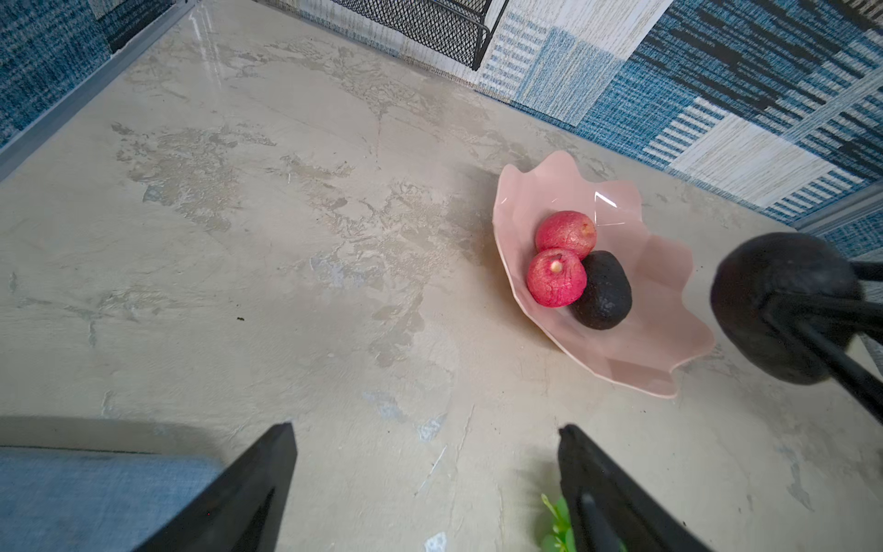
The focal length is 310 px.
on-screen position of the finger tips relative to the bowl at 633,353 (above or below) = below
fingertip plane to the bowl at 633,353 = 17 cm
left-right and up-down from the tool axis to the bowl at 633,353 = 21 cm right, then 12 cm down
